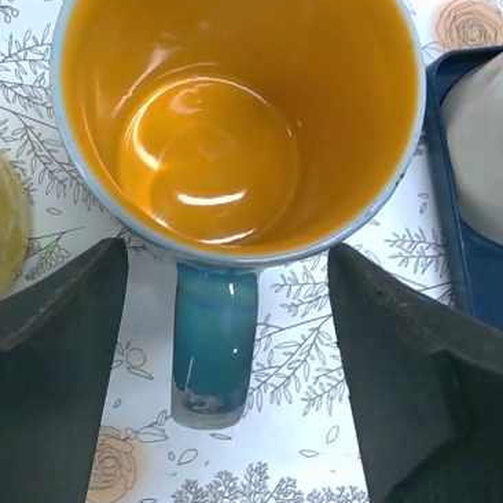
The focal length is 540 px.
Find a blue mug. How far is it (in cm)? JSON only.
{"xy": [237, 81], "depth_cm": 17.9}
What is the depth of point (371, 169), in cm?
12.9
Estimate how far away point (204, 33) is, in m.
0.158
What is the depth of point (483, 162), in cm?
20.8
